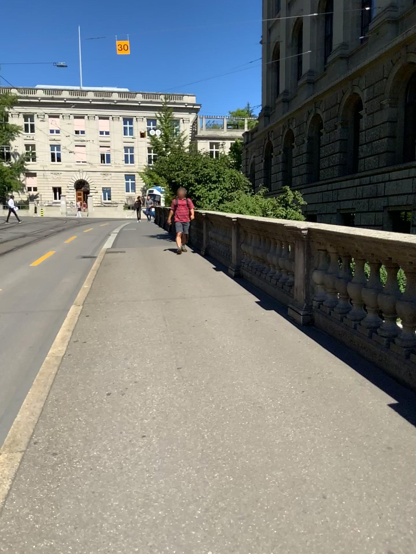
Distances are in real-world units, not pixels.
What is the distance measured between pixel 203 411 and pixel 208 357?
103 centimetres

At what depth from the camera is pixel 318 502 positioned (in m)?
2.14

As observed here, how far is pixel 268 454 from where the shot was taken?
255 cm

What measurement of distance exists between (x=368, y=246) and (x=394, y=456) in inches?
71.6

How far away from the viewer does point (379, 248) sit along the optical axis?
3652 mm

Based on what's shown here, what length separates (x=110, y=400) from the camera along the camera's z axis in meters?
3.28

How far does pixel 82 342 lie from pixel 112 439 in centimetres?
197

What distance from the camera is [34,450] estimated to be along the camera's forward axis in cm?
266

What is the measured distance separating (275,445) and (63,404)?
1532mm

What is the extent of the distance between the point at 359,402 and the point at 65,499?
194 cm

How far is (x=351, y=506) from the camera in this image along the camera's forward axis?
6.88 ft

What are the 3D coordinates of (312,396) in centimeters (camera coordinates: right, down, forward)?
(73, 85, 326)

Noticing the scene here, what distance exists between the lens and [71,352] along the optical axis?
14.0 feet

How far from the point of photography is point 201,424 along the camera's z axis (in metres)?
2.92

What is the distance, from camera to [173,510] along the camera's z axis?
6.97 ft

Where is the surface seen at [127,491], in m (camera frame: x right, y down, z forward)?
(-0.40, 1.06, 2.26)

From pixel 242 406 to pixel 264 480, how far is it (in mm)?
842

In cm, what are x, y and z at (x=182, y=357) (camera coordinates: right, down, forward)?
(-24, 73, 412)
